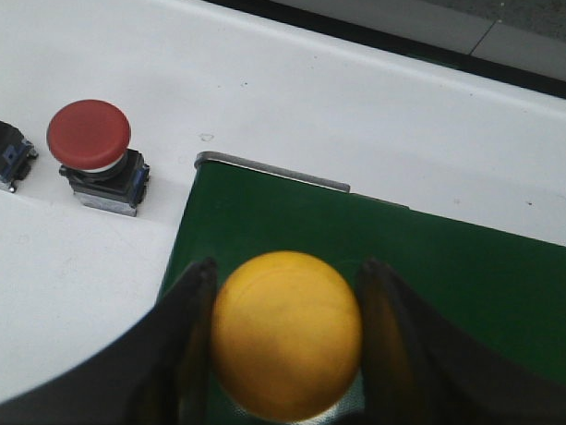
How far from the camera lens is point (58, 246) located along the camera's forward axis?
27.4 centimetres

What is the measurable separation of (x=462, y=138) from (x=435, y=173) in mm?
40

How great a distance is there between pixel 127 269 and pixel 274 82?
0.551 ft

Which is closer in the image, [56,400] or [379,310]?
[56,400]

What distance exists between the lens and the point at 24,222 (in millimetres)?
276

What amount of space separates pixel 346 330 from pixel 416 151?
9.69 inches

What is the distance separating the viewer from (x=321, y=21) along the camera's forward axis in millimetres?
362

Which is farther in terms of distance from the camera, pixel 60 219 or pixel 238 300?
pixel 60 219

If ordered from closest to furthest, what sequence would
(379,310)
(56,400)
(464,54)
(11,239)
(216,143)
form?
1. (56,400)
2. (379,310)
3. (11,239)
4. (216,143)
5. (464,54)

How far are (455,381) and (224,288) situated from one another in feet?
0.206

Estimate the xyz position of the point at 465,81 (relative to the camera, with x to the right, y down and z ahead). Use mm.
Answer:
(146, -104, 358)

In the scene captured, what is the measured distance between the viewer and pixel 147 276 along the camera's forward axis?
0.902 ft

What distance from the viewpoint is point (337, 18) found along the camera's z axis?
1.163 feet

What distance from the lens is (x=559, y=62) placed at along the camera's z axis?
34.3 cm

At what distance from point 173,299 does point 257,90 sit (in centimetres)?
25.6

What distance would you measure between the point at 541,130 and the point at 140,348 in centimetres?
36.4

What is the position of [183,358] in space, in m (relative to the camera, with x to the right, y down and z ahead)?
(-0.019, 0.028, 0.088)

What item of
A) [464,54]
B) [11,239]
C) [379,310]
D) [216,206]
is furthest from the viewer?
[464,54]

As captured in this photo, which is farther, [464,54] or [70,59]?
[464,54]

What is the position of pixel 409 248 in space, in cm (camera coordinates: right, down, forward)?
(6.3, 1.8, 22.6)

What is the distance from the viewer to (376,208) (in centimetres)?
23.1

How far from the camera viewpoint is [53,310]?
26.2cm

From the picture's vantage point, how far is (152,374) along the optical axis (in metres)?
0.071
